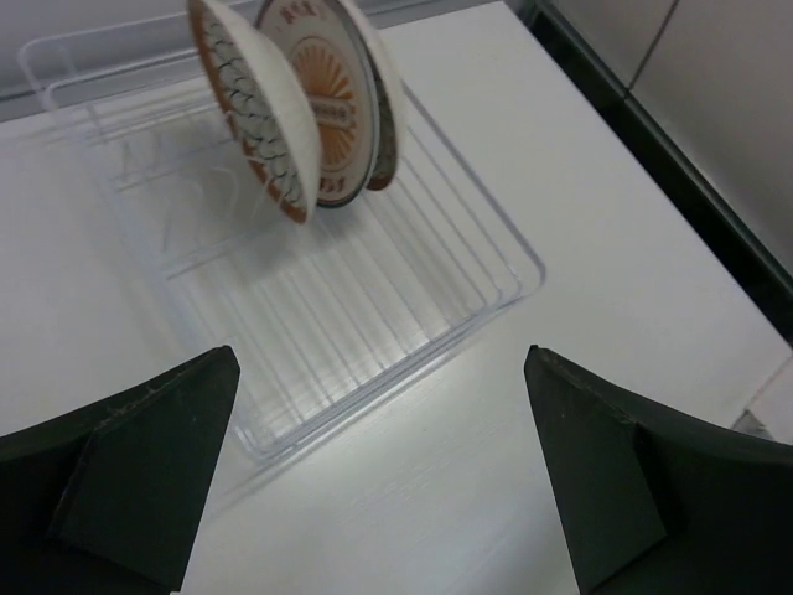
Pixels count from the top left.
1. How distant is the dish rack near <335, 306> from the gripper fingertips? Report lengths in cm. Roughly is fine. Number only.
36
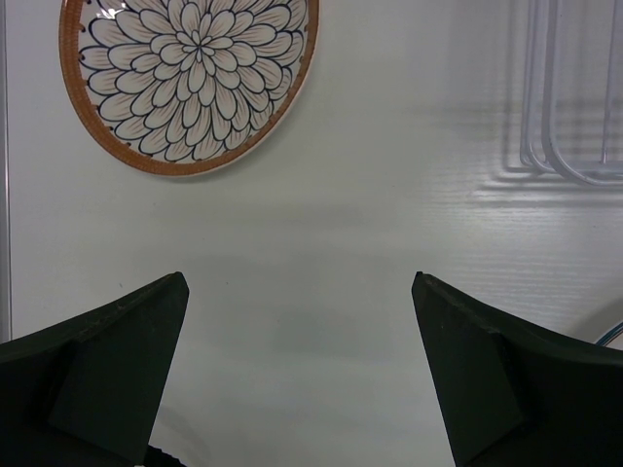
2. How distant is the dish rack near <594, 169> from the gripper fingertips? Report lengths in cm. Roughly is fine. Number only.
21
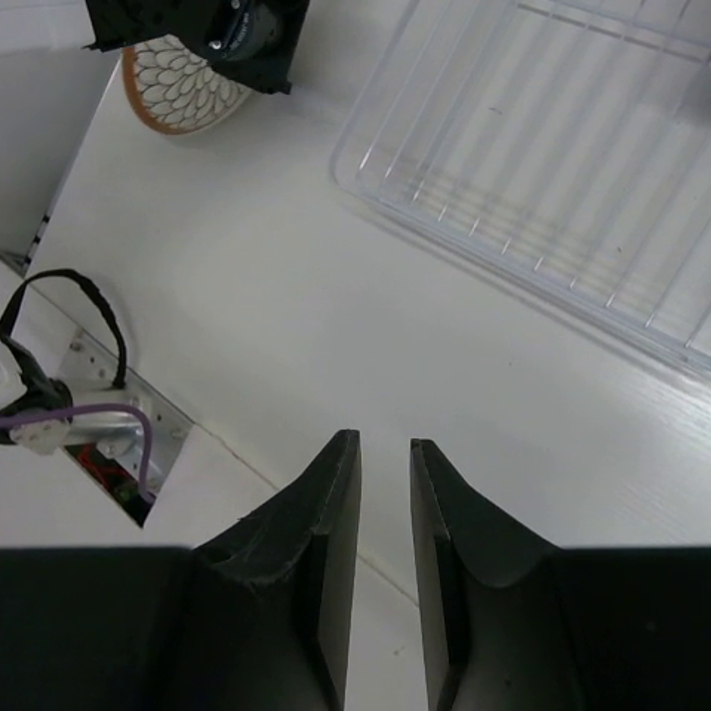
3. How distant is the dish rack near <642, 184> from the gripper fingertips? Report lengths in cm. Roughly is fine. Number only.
37
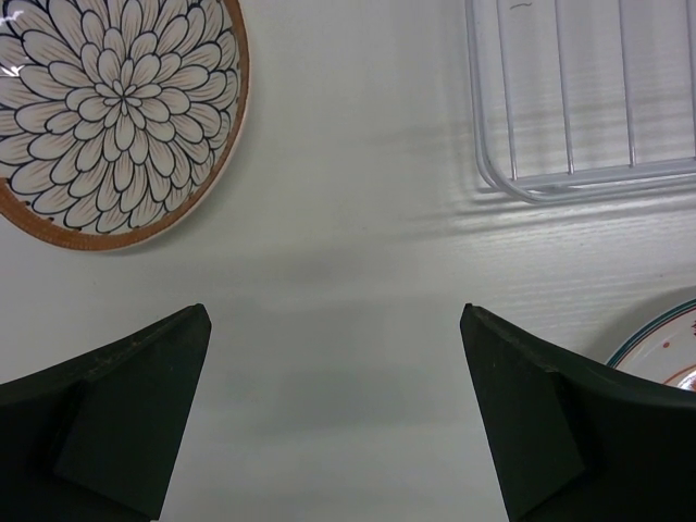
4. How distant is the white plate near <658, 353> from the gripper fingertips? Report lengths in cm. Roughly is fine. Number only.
20
